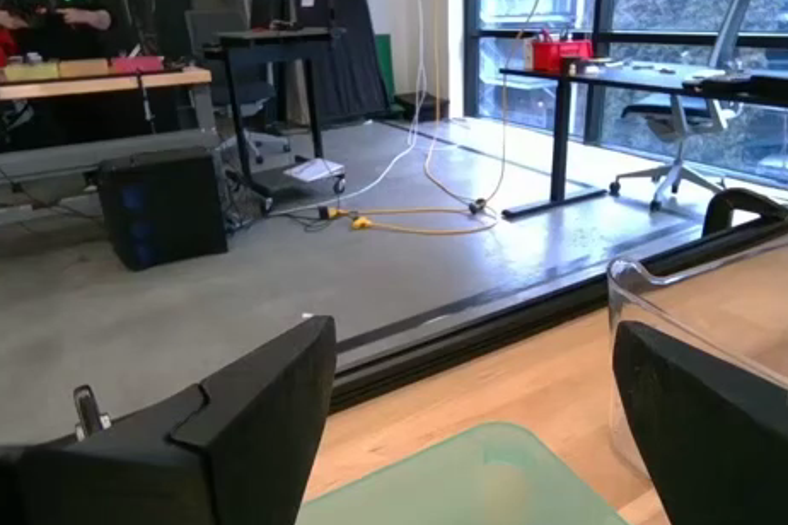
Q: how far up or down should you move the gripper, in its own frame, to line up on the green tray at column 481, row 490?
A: down: 4.4 inches
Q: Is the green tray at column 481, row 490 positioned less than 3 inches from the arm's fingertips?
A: no
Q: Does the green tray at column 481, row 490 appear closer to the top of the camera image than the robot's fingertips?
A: no
